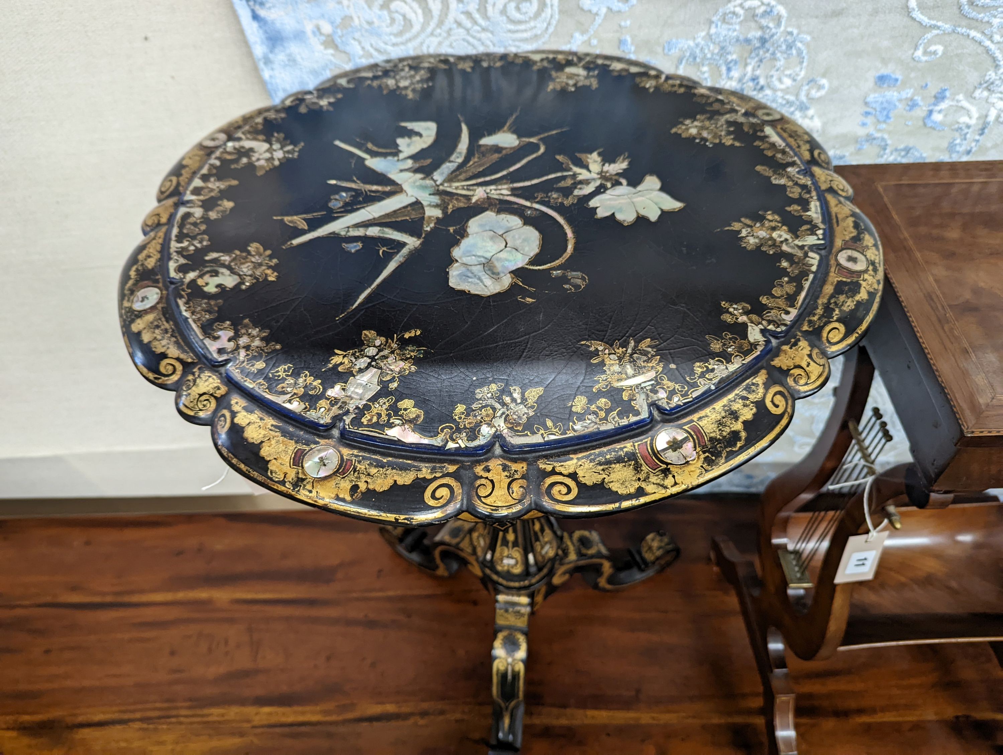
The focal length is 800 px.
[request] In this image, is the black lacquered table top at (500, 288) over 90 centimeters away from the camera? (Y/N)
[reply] N
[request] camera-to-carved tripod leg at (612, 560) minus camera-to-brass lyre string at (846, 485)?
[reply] I'd say 17.0 centimeters.
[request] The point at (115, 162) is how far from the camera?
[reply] It's about 104.0 centimeters away.
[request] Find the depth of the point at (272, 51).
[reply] About 95.1 centimeters.
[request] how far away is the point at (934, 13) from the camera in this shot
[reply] The camera is 88.6 centimeters from the point at (934, 13).
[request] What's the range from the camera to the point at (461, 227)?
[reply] About 73.7 centimeters from the camera.
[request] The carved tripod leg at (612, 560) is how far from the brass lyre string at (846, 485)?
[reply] ~32.5 centimeters
